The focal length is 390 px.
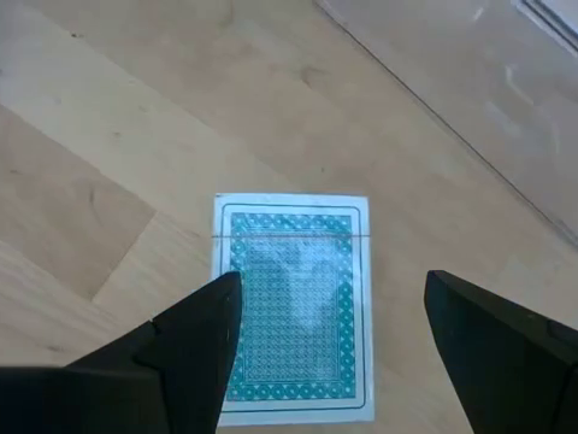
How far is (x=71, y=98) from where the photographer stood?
185mm

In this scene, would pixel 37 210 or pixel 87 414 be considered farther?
pixel 37 210

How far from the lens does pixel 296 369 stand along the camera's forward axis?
167mm

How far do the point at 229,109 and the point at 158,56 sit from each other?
0.146 ft

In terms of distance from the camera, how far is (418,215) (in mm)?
197

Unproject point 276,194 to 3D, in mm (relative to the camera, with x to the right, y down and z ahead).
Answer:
(-6, -10, 184)

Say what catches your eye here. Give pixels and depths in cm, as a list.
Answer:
- card pack [293,306]: 17.1 cm

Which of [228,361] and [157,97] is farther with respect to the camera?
[157,97]

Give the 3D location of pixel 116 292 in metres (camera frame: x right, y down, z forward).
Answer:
(-0.076, 0.033, 0.171)

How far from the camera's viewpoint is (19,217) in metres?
0.172

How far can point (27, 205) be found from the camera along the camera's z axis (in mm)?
173

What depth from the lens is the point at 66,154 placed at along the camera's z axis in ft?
0.589

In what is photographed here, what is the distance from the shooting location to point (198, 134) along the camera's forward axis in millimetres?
190

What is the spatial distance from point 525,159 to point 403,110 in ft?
0.242

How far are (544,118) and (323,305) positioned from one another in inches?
6.62

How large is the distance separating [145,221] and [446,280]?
0.440 ft

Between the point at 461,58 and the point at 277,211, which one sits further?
the point at 461,58

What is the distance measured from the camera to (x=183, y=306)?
0.265 feet
